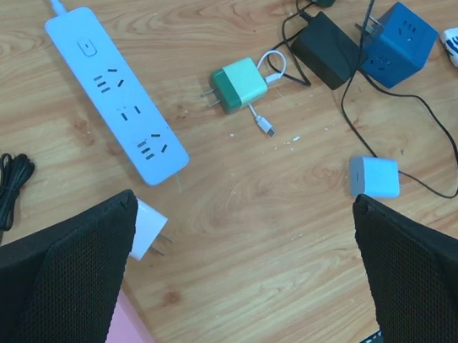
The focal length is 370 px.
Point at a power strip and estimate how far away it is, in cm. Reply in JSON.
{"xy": [157, 153], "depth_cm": 31.6}
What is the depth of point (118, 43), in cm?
35.7
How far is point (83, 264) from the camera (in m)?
0.10
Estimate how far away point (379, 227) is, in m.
0.12
